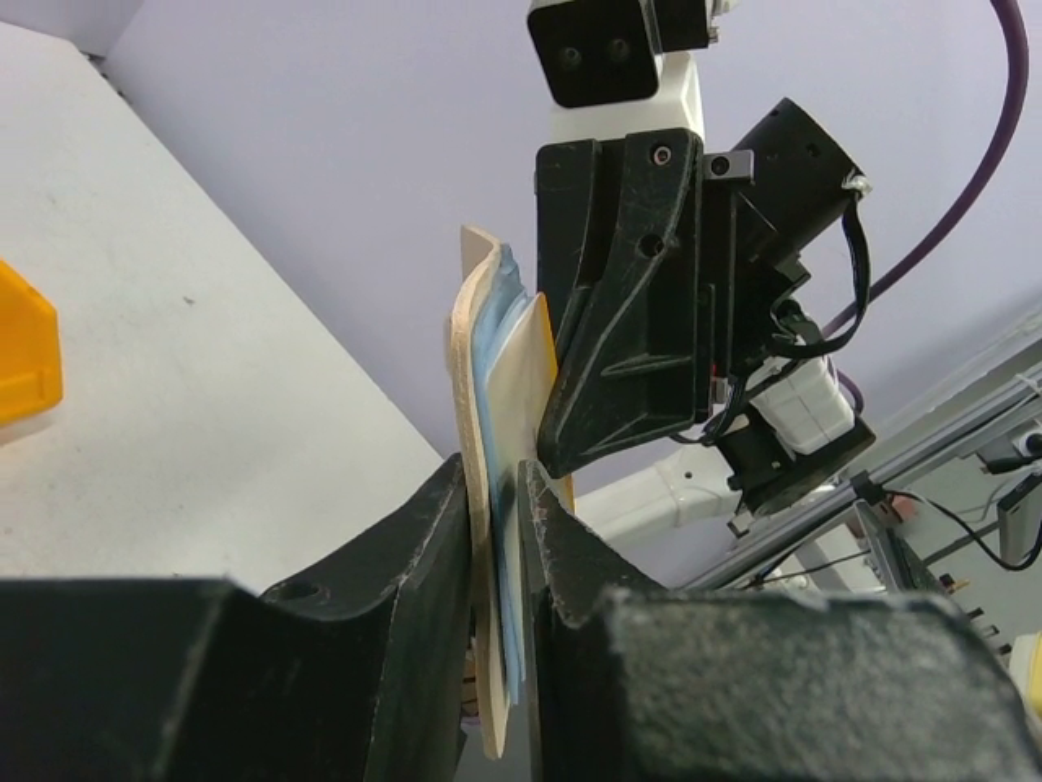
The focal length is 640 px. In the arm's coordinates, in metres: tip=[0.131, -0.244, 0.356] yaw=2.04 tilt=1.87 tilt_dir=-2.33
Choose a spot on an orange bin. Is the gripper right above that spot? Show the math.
Orange bin: pixel (30, 357)
Spot straight below the gripper: below the picture
Gap right in the picture ~ -0.161 m
Gap up in the picture ~ 0.254 m
Picture right, in the arm's axes = (cos(yaw), sin(yaw)) = (cos(2.04), sin(2.04)) = (-0.452, 0.892)
Picture up, in the arm's axes = (-sin(yaw), cos(yaw)) = (-0.892, -0.452)
Move = gap right * picture right + gap up * picture up = -0.161 * (-0.452, 0.892) + 0.254 * (-0.892, -0.452) = (-0.154, -0.258) m
New position = tip + move = (0.131, -0.244) + (-0.154, -0.258) = (-0.023, -0.502) m
Length of the move = sqrt((-0.154)**2 + (-0.258)**2) = 0.300 m
Lined up (within 0.02 m)? 0.300 >= 0.02, so no
